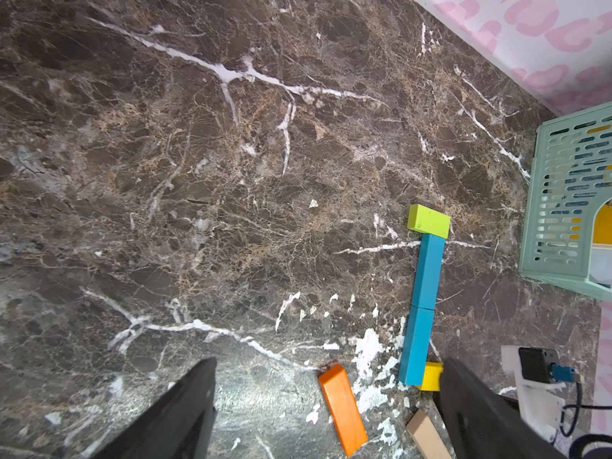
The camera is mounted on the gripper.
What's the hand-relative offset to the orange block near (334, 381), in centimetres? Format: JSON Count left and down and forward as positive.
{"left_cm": -0.5, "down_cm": 17.7, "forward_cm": 11.8}

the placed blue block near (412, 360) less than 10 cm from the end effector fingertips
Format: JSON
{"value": false}

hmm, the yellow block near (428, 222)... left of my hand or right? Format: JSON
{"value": "right"}

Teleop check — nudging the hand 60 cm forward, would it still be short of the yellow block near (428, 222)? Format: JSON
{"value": false}

